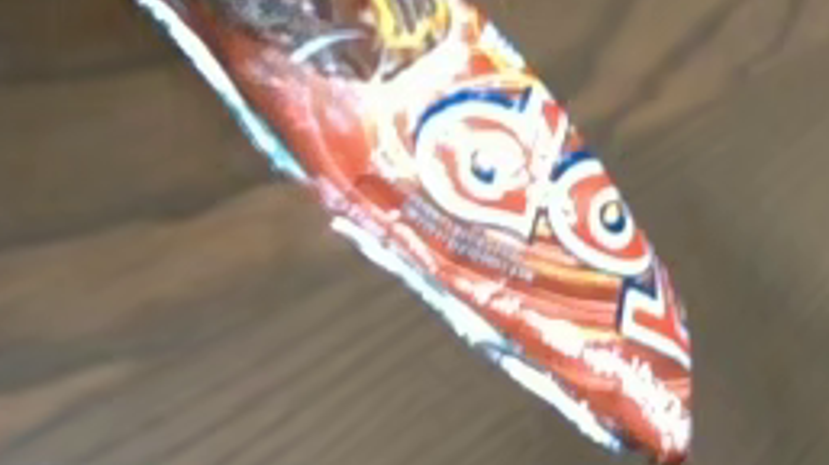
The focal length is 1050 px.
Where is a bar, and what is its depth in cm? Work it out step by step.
Pixel: (459, 182)
Endpoints: (329, 218), (511, 49)
Size in pixels = sqrt((511 - 329)^2 + (218 - 49)^2) = 248 px
Actual size ≈ 4.7 cm
Distance from the camera = focal length * actual size / size in pixels = 1050 * 4.7 / 248 = 19.9 cm
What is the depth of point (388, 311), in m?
0.204
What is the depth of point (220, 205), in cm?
18.0
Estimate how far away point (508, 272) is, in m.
0.210
